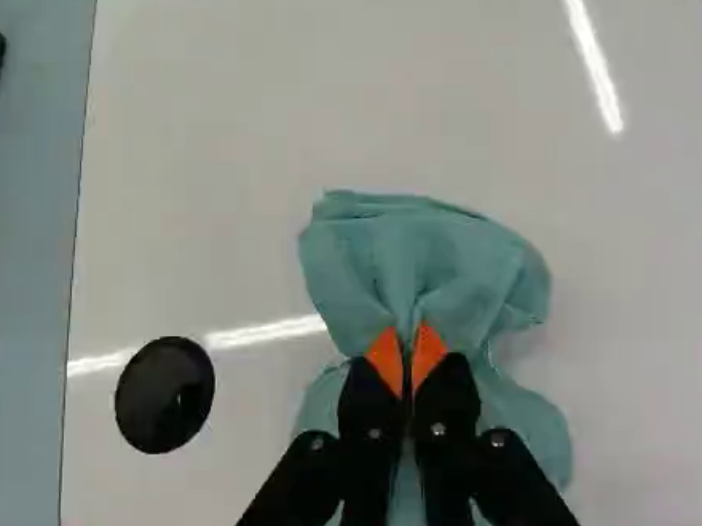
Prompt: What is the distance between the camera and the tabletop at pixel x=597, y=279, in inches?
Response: 9.2 inches.

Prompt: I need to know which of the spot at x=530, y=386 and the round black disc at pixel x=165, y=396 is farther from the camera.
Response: It's the round black disc at pixel x=165, y=396.

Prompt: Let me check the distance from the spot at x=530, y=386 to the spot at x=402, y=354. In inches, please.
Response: Straight line: 4.2 inches.

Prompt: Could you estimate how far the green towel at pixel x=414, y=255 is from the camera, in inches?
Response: Maybe 7.6 inches.

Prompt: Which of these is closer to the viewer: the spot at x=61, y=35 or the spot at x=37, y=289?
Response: Closer: the spot at x=37, y=289

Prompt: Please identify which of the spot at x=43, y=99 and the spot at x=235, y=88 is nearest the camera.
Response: That's the spot at x=235, y=88.

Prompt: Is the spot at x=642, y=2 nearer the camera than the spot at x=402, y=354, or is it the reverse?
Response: The spot at x=402, y=354 is closest.

